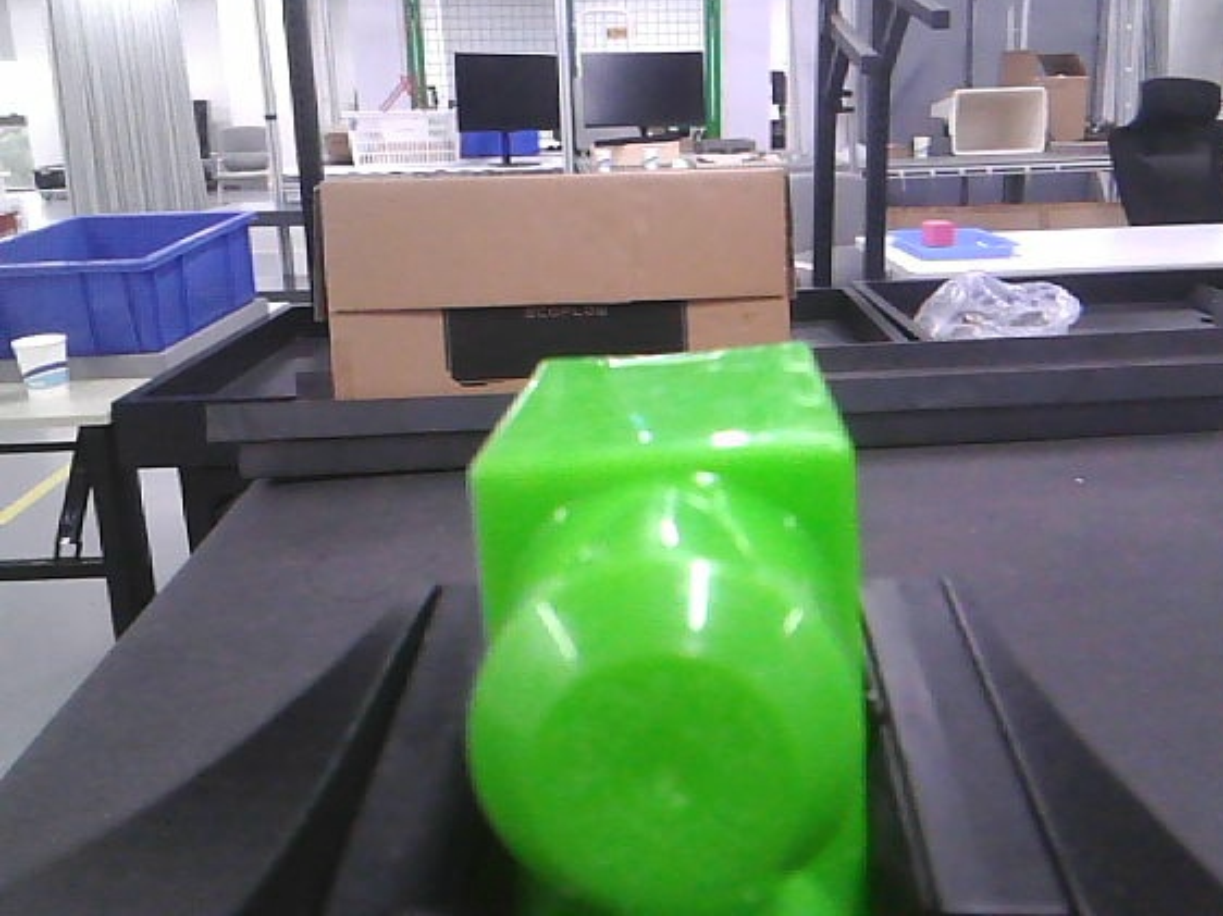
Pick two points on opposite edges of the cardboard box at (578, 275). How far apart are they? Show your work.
Real size: about 44.8 cm
Edge pixels: (327, 289), (790, 265)
Apparent size = sqrt((790 - 327)^2 + (289 - 265)^2) = 464 px
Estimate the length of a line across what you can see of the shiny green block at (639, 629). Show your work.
Real size: about 3.0 cm
Edge pixels: (484, 629), (862, 629)
Apparent size = 862 - 484 = 378 px
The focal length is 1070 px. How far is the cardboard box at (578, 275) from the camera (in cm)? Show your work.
Depth = focal length * real size / apparent size = 1070 * 44.8 / 464 = 103.3 cm
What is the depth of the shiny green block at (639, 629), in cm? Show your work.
Depth = focal length * real size / apparent size = 1070 * 3.0 / 378 = 8.5 cm
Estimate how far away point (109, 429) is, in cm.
139.2
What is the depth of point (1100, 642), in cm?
72.1
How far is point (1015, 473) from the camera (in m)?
1.018
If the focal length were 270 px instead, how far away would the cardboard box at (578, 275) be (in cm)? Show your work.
Depth = focal length * real size / apparent size = 270 * 44.8 / 464 = 26.1 cm
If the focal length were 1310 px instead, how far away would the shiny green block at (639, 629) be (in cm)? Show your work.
Depth = focal length * real size / apparent size = 1310 * 3.0 / 378 = 10.4 cm
